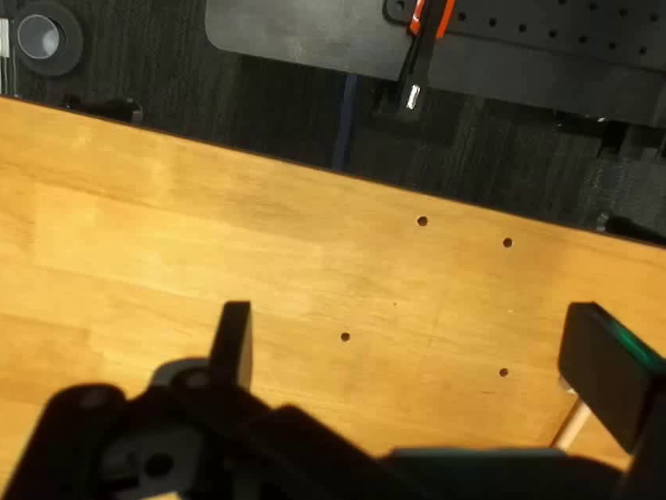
Q: I wonder if the spot at column 37, row 211 is further away from the camera than the spot at column 597, row 182. Answer yes or no.
A: No.
Q: I wonder if the spot at column 223, row 381 is further away from the camera than the spot at column 97, row 279. Answer yes or no.
A: No.
Q: The spot at column 600, row 453 is how far from the camera, in cm? Reply in plain English.
A: The camera is separated from the spot at column 600, row 453 by 59.6 centimeters.
Q: Tell me how far it is between the spot at column 398, row 224 and the table at column 55, row 290. Measure in cm. Reply in plain English.
A: A string stretched from the spot at column 398, row 224 to the table at column 55, row 290 would measure 32.7 centimeters.
Q: Tell me if the table at column 55, row 290 is nearer to the camera than 100 centimeters. Answer yes or no.
A: Yes.
Q: Report the depth value at the spot at column 398, row 224. Measure in cm. Reply in plain English.
A: From the lens, the spot at column 398, row 224 is about 52.7 centimeters away.
Q: does the camera sit more than 30 centimeters from the spot at column 522, row 217
Answer yes or no.
A: Yes.
